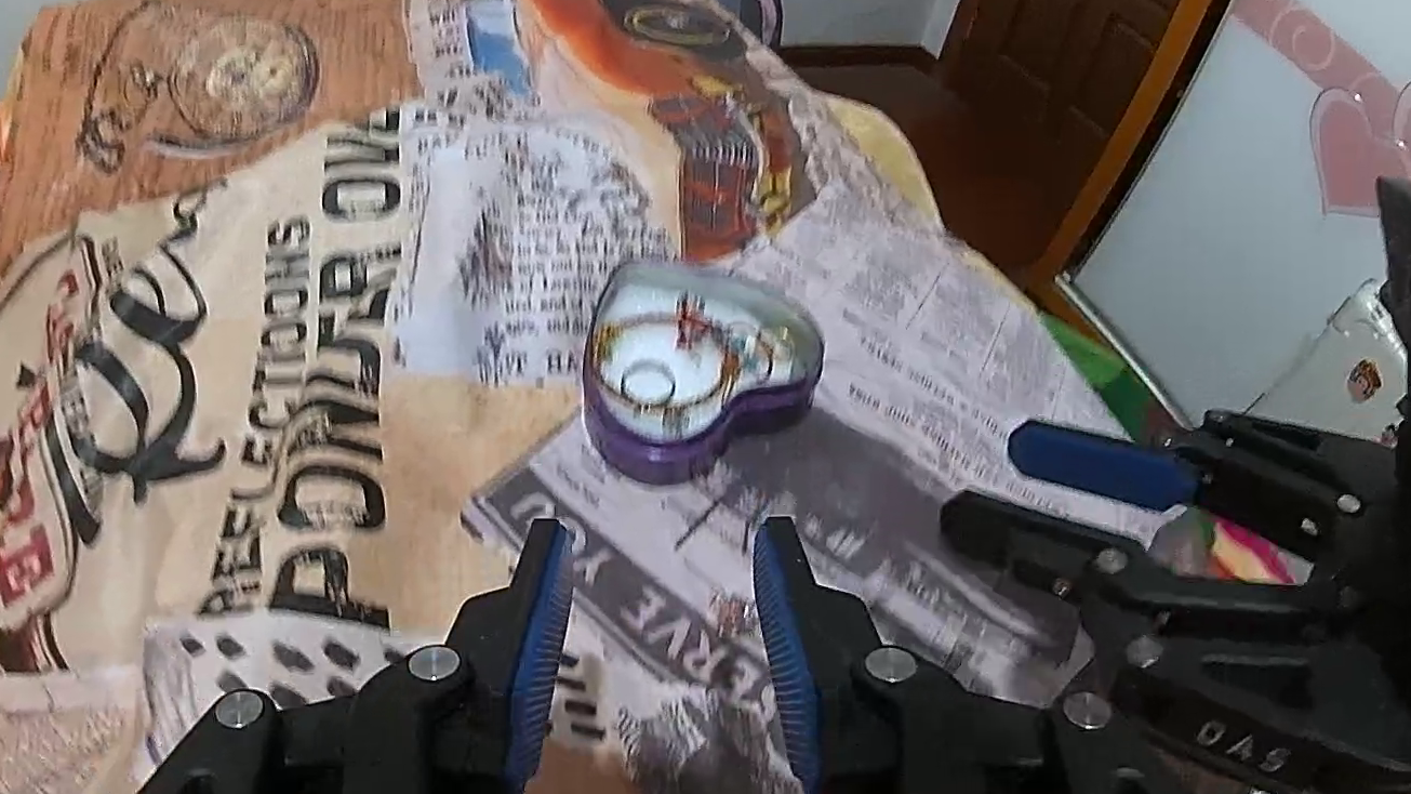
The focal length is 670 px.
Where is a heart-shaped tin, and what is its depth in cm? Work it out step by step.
Location: (706, 378)
Edge pixels: (583, 364), (813, 391)
Apparent size = √((813 - 583)² + (391 - 364)²) = 232 px
Actual size ≈ 9.1 cm
Distance = focal length × actual size / apparent size = 670 × 9.1 / 232 = 26.3 cm
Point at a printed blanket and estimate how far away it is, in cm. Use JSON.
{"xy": [254, 345], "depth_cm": 25.2}
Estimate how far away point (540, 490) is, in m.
0.248
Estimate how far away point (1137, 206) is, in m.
0.981
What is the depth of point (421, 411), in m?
0.248
